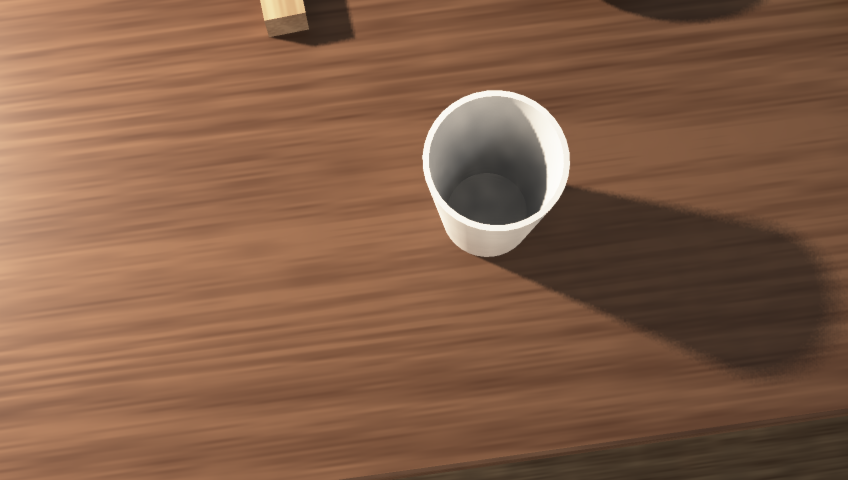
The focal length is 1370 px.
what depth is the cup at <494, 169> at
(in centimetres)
approximately 76.3 cm
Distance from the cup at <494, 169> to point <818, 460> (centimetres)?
approximately 72.9 cm
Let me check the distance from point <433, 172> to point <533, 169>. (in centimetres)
approximately 6.6 cm
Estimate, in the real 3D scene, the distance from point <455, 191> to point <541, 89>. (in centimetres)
approximately 8.0 cm
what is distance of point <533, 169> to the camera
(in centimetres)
approximately 72.9 cm
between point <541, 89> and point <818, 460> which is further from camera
point <818, 460>
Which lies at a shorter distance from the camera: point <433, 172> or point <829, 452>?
point <433, 172>
